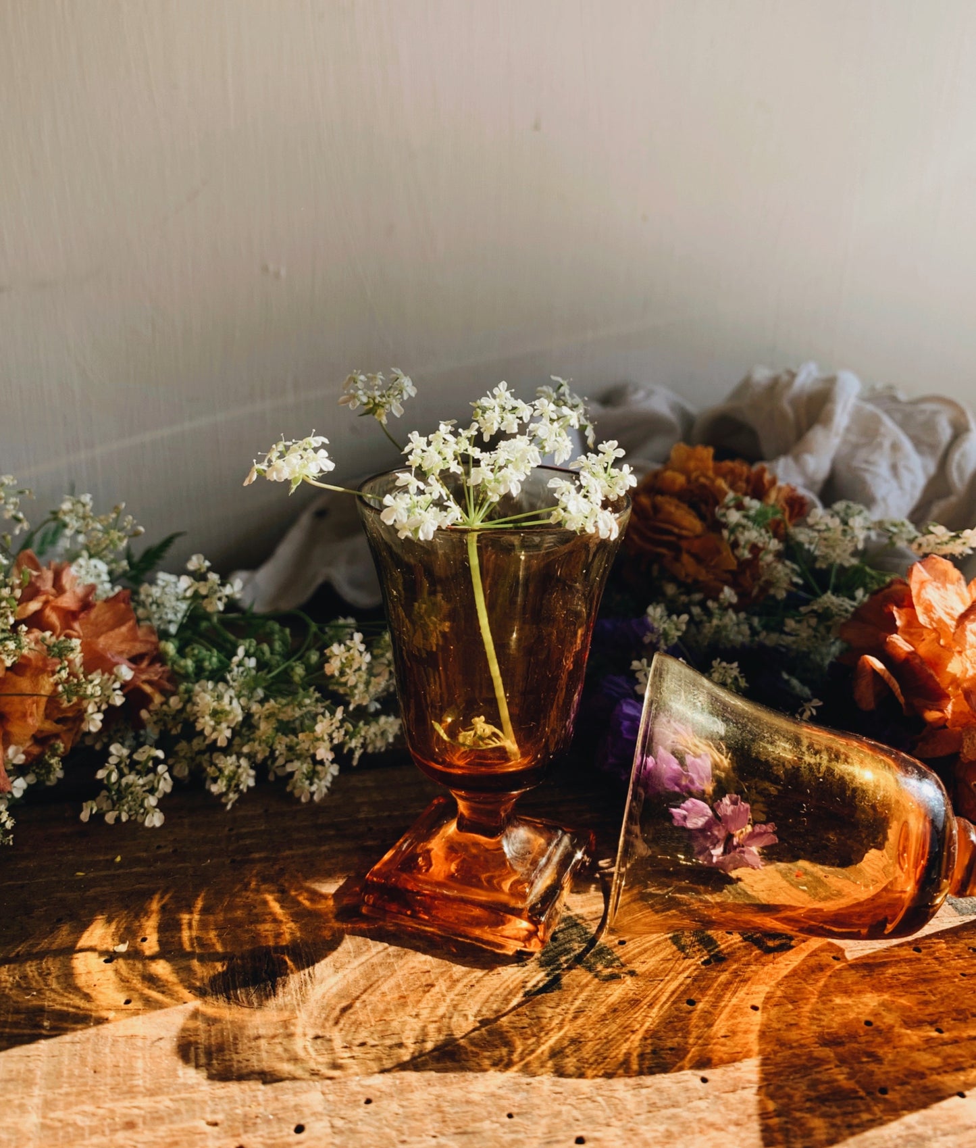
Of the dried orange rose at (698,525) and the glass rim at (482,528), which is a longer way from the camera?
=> the dried orange rose
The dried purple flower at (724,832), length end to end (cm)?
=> About 2.9 cm.
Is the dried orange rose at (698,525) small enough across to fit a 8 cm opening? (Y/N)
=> Y
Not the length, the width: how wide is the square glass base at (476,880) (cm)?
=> 6.0 cm or so.
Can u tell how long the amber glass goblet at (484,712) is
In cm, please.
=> I make the amber glass goblet at (484,712) about 13.5 cm.
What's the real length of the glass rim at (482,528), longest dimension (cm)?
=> About 7.5 cm.
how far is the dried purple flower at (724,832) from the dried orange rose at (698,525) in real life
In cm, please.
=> I'd say 17.3 cm.
